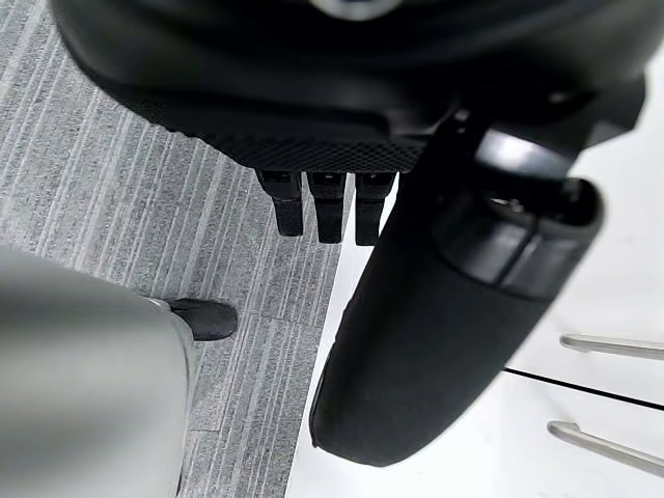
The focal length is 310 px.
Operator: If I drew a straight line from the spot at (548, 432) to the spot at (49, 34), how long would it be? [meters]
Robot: It's about 0.828 m.
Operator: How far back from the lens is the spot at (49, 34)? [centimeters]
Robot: The depth is 47.9 cm.
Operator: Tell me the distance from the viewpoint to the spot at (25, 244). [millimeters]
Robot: 460 mm from the camera.
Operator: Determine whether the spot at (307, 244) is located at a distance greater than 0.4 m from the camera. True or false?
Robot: True
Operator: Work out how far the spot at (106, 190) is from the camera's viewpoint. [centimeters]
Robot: It's roughly 50.6 cm from the lens.
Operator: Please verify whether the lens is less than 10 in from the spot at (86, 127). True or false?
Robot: False
